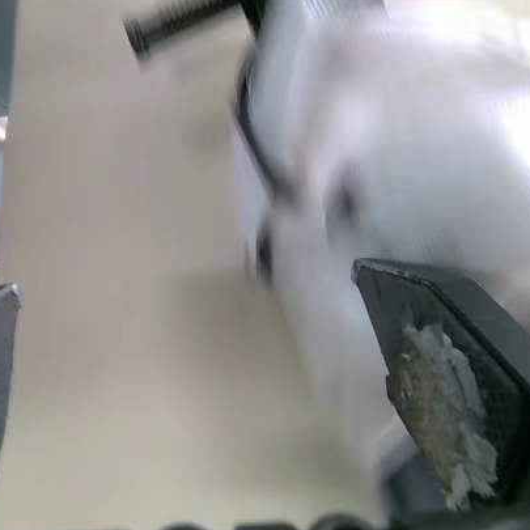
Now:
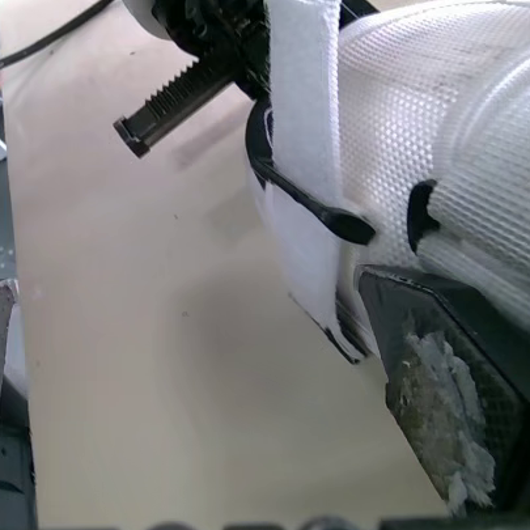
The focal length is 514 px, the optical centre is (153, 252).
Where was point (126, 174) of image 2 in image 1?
[126, 67]
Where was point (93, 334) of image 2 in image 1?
[64, 205]
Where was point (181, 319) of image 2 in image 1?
[141, 213]
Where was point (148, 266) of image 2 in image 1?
[125, 159]
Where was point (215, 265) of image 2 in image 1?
[181, 174]
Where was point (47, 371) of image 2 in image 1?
[18, 226]
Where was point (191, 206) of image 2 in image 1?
[176, 115]
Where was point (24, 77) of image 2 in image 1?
out of view
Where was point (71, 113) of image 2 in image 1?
out of view
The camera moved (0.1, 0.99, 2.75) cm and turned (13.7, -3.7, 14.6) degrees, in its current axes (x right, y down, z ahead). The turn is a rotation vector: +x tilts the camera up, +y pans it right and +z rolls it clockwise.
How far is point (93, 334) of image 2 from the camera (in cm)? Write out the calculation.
Match in image 1: (64, 205)
Lens distortion: small
Without the rotation = (64, 205) rotated by (-13.7, 3.7, -14.6) degrees = (104, 347)
Shift in y = 347 − 334 = 13 px
Pixels from centre = 347 − 252 = 95 px
Depth = (focal length × move down − pixels from centre × move ahead) / shift = (514 × 0.99 − 95 × 2.75) / 13 = (508.86 − 261.25) / 13 = 247.61 / 13 = 19.0 cm
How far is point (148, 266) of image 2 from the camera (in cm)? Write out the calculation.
Match in image 1: (125, 159)
Lens distortion: small
Without the rotation = (125, 159) rotated by (-13.7, 3.7, -14.6) degrees = (151, 287)
Shift in y = 287 − 266 = 21 px
Pixels from centre = 287 − 252 = 35 px
Depth = (focal length × move down − pixels from centre × move ahead) / shift = (514 × 0.99 − 35 × 2.75) / 21 = (508.86 − 96.25) / 21 = 412.61 / 21 = 19.6 cm
